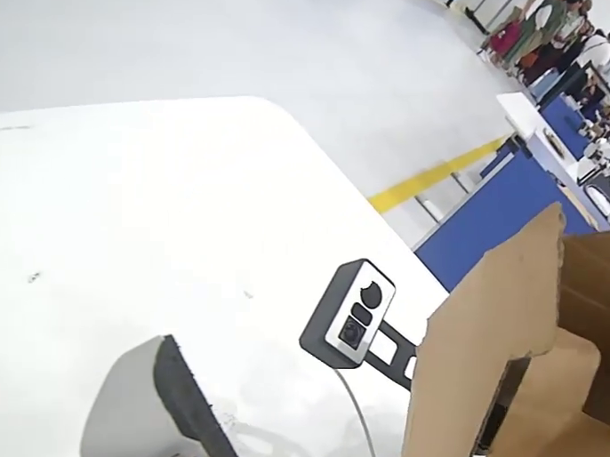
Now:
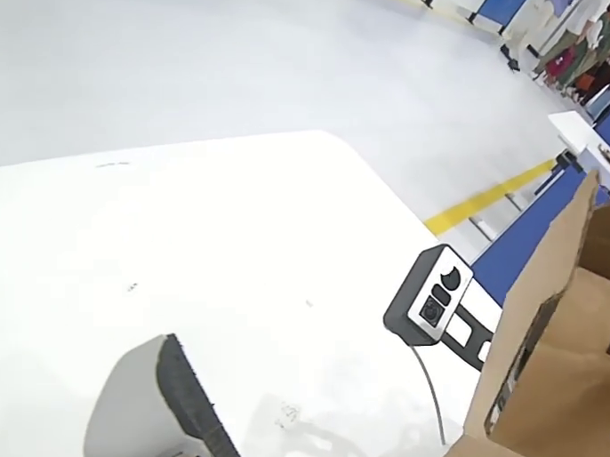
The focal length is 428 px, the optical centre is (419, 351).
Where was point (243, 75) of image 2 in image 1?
[170, 27]
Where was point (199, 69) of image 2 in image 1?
[120, 18]
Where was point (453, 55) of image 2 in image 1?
[399, 24]
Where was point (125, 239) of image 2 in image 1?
[23, 215]
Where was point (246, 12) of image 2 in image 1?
out of view
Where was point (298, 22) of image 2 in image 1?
out of view
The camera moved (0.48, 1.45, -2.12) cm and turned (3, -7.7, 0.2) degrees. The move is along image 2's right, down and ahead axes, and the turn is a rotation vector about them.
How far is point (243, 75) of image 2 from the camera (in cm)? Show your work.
Same point in image 1: (170, 27)
Lens distortion: too large to triangulate
Depth by eye ≈ 183.8 cm
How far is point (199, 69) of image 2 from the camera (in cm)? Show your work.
Same point in image 1: (120, 18)
Lens distortion: too large to triangulate
Depth by eye ≈ 167.3 cm
